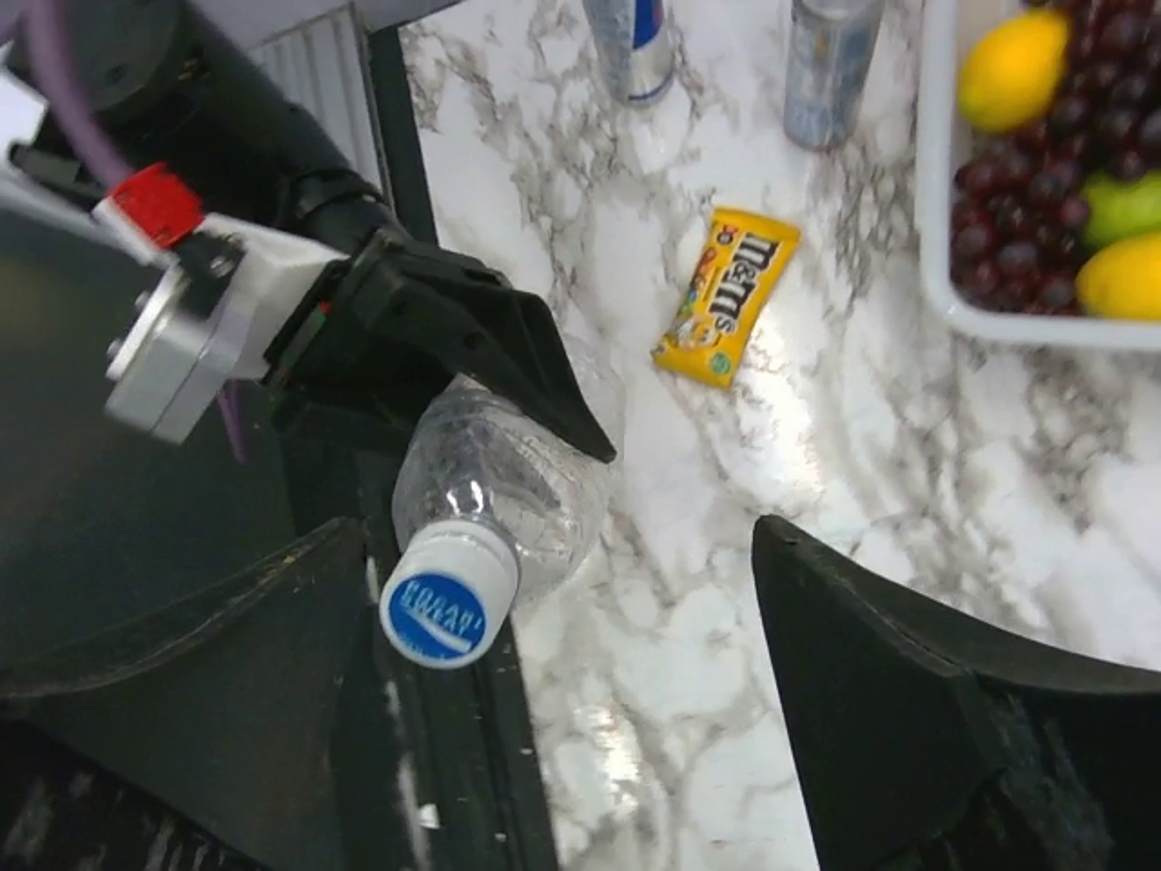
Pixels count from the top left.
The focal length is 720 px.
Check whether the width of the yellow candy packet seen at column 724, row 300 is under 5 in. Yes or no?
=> yes
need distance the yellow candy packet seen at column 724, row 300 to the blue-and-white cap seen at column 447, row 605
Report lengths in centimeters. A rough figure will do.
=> 37
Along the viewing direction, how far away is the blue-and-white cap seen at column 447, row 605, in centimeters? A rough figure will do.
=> 17
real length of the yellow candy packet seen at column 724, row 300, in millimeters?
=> 128
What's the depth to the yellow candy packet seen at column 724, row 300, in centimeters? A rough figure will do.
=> 49
